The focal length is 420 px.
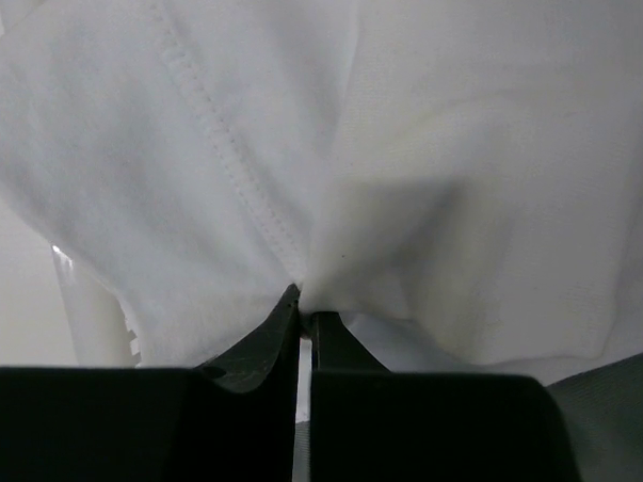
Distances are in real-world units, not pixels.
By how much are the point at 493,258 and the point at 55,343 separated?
279 millimetres

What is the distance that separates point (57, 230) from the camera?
0.195 metres

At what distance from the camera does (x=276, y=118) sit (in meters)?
0.173

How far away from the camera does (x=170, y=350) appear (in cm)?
19.7

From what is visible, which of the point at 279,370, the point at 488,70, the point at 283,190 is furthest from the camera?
the point at 283,190

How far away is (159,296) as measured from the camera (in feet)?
0.649

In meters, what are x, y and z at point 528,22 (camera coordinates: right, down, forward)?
(0.076, -0.080, 0.151)

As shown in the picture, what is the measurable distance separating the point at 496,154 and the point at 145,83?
5.82 inches

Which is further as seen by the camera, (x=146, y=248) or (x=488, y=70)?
(x=146, y=248)

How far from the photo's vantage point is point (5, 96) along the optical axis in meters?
0.186

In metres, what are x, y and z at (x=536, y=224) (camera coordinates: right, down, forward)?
(0.084, -0.006, 0.162)

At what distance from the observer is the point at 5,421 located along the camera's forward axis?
0.031 meters

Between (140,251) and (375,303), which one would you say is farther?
(140,251)

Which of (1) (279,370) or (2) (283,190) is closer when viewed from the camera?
(1) (279,370)

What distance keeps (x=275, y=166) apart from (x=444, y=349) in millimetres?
106

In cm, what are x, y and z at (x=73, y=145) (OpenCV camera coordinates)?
(-11.2, -4.3, 18.7)

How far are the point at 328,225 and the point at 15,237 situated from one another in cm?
22.3

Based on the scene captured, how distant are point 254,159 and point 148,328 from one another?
0.096 m

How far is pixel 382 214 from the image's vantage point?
0.533 feet

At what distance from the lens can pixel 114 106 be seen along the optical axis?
0.598ft

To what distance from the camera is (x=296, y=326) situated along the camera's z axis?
102mm

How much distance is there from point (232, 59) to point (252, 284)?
0.096m

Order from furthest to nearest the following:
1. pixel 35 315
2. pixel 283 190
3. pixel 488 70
pixel 35 315, pixel 283 190, pixel 488 70
